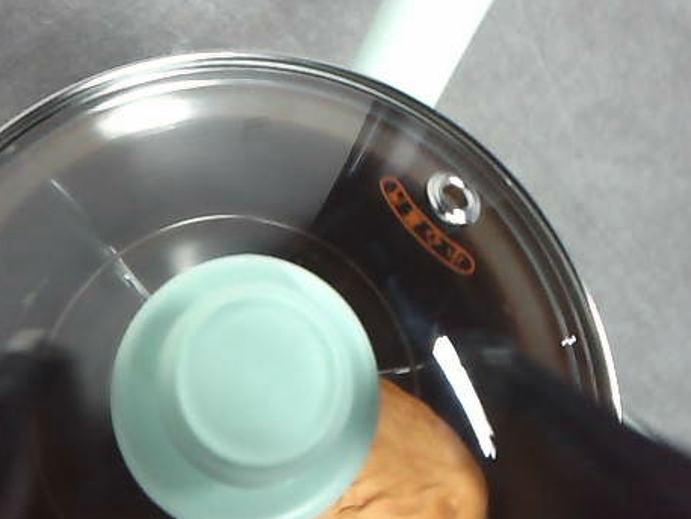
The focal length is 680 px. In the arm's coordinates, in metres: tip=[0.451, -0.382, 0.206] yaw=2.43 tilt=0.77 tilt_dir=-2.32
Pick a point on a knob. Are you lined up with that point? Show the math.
Knob: pixel (245, 392)
Going straight down, the gripper lands at: (261, 356)
Offset right in the image ≈ -0.003 m
Offset up in the image ≈ -0.008 m
Image right, in the arm's axes = (cos(yaw), sin(yaw)) = (cos(2.43), sin(2.43)) = (-0.757, 0.653)
Image up, in the arm's axes = (-sin(yaw), cos(yaw)) = (-0.653, -0.757)
Move = offset right × image right + offset up × image up = -0.003 × (-0.757, 0.653) + (-0.008) × (-0.653, -0.757) = (0.007, 0.004) m
Target = tip + move = (0.451, -0.382) + (0.007, 0.004) = (0.458, -0.378) m
Length of the move = √(0.007² + 0.004²) = 0.008 m
Lined up (within 0.02 m)? 0.008 < 0.02, so yes
